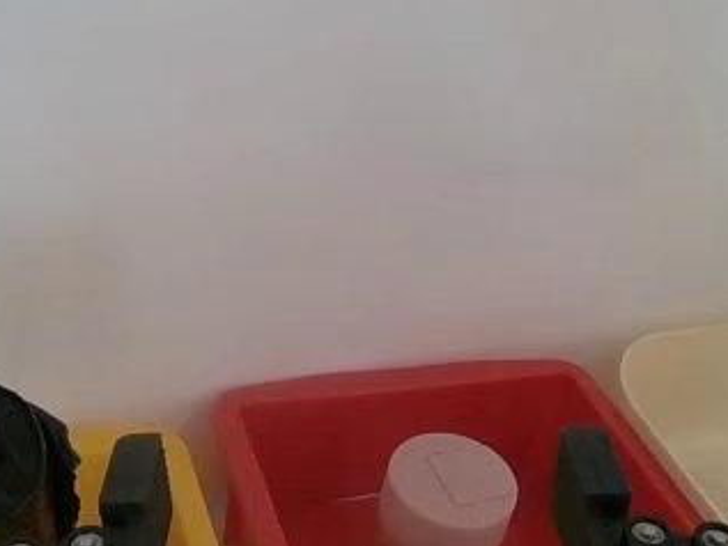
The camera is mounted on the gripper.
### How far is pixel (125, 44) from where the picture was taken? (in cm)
approx. 28.7cm

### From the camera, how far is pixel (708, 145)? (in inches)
approx. 16.8in

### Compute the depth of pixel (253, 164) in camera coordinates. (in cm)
approx. 33.1cm

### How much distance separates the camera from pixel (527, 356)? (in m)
approx. 0.455m

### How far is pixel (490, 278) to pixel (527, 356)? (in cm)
approx. 6.1cm

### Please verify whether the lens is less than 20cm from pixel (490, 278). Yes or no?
no

